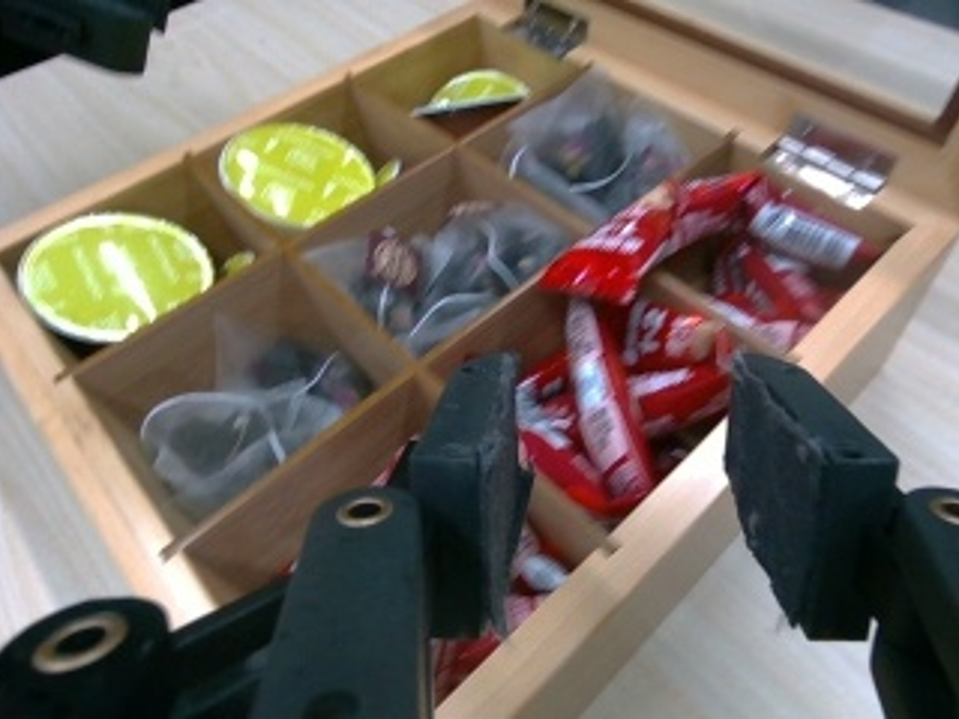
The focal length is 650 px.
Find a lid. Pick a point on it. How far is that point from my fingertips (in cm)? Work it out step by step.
Where the fingertips would meet: pixel (619, 397), depth ≈ 11.2 cm
Lid: pixel (118, 265), depth ≈ 21.4 cm
Forward = object depth - fingertip depth = 21.4 - 11.2 = 10.2 cm
Right of the fingertips ≈ -15.8 cm
Down from the fingertips ≈ -3.8 cm
Total distance = √(forward² + right² + down²) = √(10.2² + (-15.8)² + (-3.8)²) = 19.2 cm
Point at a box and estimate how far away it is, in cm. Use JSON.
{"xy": [193, 561], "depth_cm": 14.8}
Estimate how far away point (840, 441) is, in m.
0.07
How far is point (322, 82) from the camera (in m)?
0.26
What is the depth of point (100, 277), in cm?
20.9
